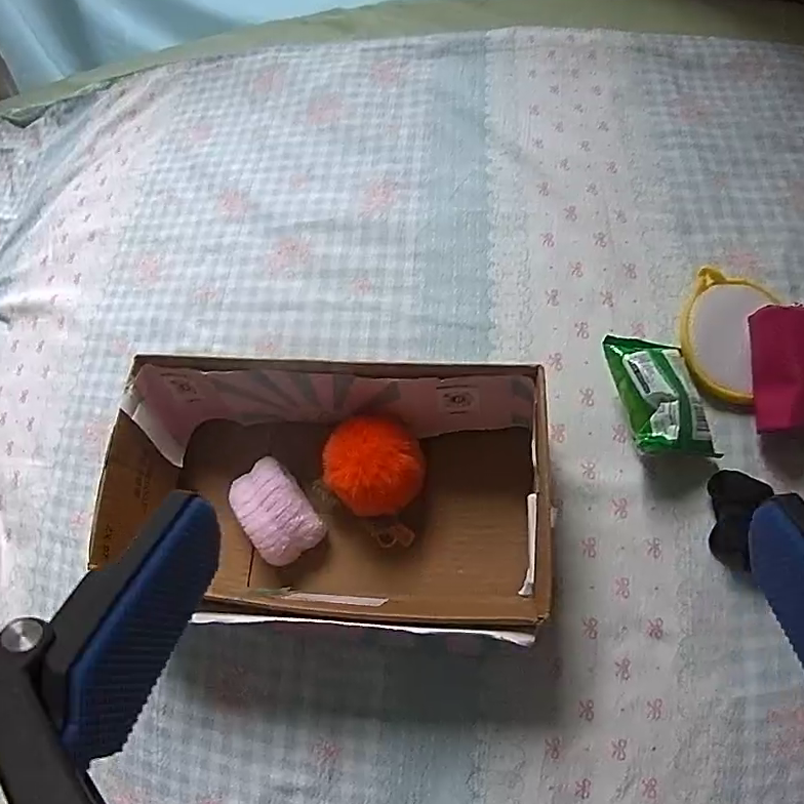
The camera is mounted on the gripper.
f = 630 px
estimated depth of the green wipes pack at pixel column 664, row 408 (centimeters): 44.1
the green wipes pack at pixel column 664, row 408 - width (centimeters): 5.5
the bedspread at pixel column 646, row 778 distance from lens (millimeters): 336
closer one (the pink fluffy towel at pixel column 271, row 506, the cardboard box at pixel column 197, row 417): pink fluffy towel
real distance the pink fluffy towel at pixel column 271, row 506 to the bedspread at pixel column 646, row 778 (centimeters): 33.4
